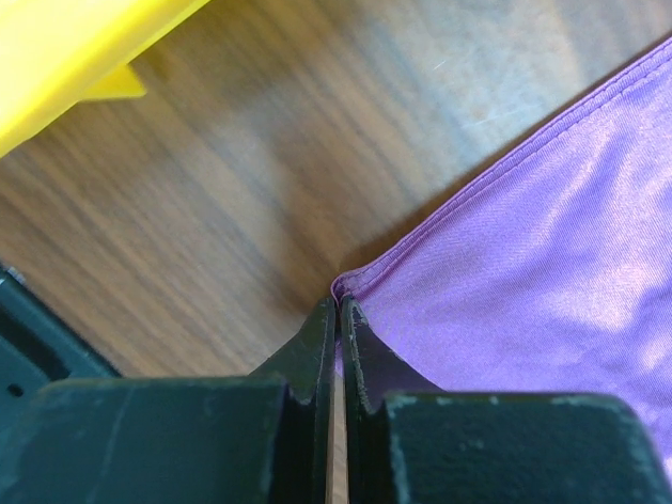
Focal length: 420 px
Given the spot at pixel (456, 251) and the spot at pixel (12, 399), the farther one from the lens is the spot at pixel (12, 399).
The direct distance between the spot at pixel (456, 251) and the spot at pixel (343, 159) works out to 4.8 cm.
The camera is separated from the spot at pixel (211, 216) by 14.2 cm.
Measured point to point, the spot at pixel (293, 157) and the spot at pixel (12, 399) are 14.9 cm apart.
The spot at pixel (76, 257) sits 15.1 cm from the camera.
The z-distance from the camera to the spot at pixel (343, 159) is 13.2 cm.
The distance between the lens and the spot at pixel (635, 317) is 14.5 cm.
